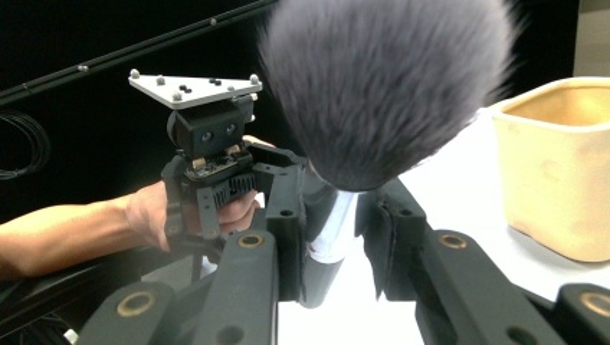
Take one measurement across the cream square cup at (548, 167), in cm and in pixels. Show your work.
Real size ≈ 12.8 cm
Opposite edges: (548, 84), (548, 246)
Size in the image = 246 − 84 = 162 px
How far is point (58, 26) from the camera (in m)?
0.611
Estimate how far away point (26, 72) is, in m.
0.617
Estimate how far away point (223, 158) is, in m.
0.234
